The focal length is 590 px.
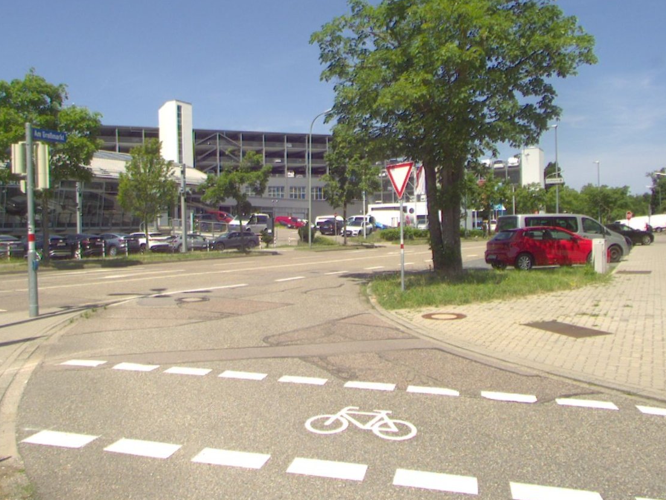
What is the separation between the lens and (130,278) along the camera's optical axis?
19.8 metres

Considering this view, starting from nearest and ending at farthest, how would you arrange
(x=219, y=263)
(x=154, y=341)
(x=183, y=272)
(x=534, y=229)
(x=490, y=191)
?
(x=154, y=341) → (x=534, y=229) → (x=183, y=272) → (x=219, y=263) → (x=490, y=191)

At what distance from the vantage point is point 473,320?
10439mm

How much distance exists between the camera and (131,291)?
15.4 metres

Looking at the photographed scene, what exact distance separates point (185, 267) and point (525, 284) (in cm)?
1520

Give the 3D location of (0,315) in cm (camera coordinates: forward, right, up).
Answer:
(1062, -623, -120)

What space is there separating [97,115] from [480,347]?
69.1ft

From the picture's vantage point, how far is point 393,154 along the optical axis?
15981 mm

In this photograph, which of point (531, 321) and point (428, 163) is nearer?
point (531, 321)

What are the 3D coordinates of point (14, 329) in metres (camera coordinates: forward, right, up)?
(9.19, -5.15, -1.24)

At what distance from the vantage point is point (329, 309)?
12.0 metres

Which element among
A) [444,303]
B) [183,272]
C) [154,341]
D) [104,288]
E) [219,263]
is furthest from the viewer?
[219,263]

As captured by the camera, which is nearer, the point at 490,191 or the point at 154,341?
the point at 154,341

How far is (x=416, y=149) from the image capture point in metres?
16.9

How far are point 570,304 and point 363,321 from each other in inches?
166

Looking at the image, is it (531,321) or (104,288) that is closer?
(531,321)

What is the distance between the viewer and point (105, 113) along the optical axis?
80.1ft

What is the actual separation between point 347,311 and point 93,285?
909 cm

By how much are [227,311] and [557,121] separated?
10.00 metres

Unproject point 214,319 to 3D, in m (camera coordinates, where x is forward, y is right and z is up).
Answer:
(10.61, -2.16, -1.21)

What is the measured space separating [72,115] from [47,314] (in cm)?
1528

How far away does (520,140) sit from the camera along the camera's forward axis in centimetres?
1426

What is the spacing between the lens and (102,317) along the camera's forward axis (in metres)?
10.7
